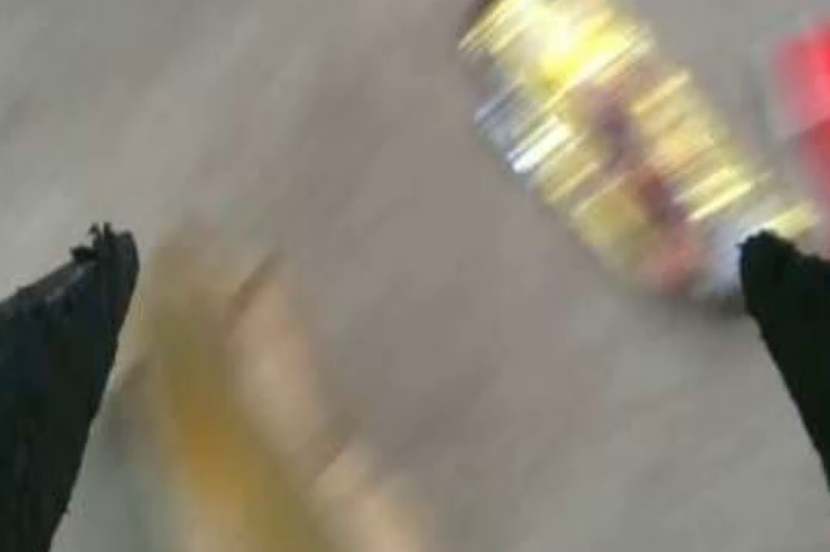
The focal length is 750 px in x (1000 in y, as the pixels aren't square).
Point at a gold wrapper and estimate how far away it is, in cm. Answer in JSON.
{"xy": [609, 126], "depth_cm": 37.9}
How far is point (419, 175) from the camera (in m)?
0.36
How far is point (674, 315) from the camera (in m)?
0.35
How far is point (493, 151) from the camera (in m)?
0.37
